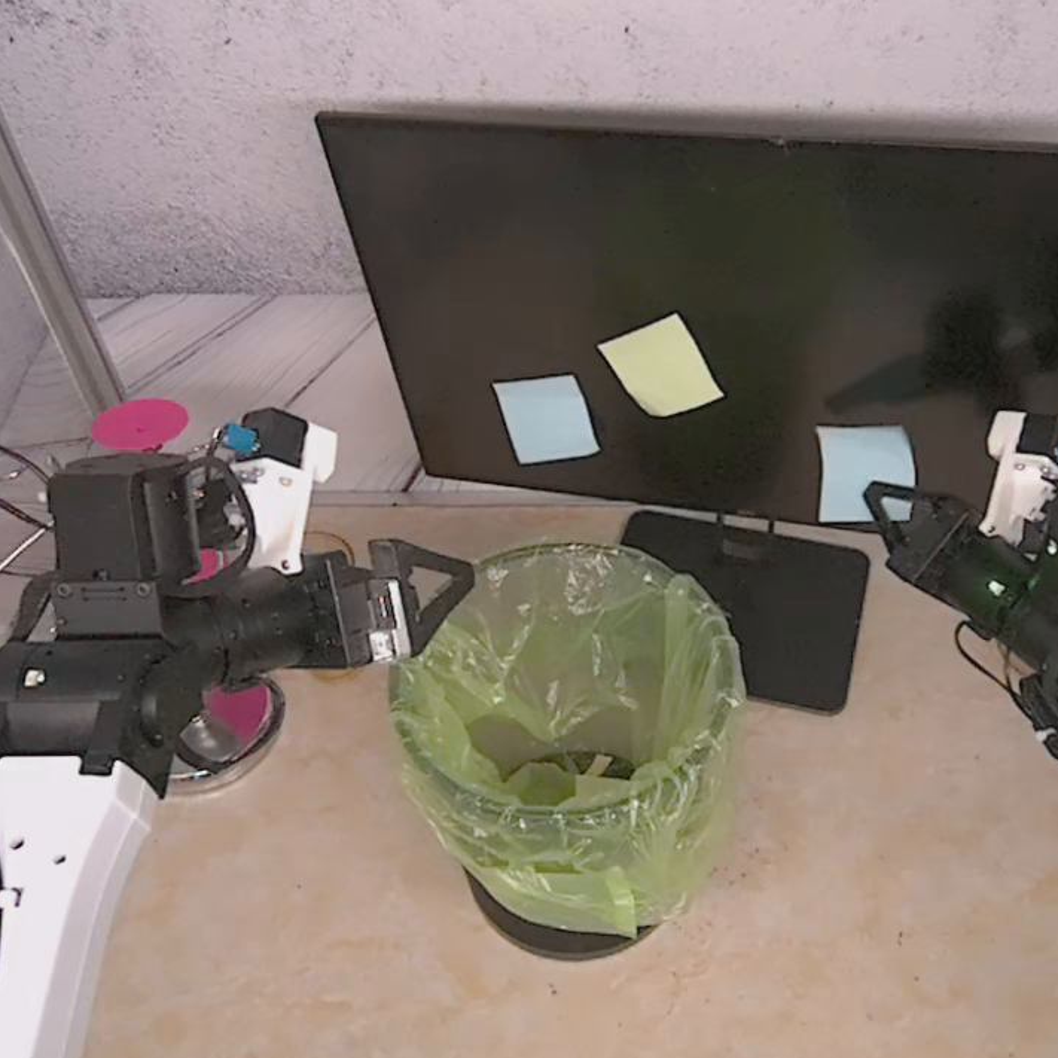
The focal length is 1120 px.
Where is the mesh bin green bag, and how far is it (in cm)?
(566, 710), 89.2 cm
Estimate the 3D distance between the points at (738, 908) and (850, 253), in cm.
61.4
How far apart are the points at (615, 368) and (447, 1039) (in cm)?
53.6
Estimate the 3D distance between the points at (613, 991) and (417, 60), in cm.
76.7
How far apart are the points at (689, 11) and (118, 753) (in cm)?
71.8
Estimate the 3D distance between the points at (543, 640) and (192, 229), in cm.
52.7
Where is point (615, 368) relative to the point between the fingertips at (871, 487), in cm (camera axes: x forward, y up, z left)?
4.5, 9.8, 19.2
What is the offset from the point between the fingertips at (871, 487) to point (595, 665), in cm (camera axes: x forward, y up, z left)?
3.3, -13.6, 20.7
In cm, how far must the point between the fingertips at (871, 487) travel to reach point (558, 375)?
26.4
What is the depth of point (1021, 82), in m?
0.928
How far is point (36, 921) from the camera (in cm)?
43.0
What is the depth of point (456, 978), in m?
0.890
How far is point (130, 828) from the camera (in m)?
0.473
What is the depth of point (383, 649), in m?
0.619
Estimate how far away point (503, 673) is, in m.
0.838
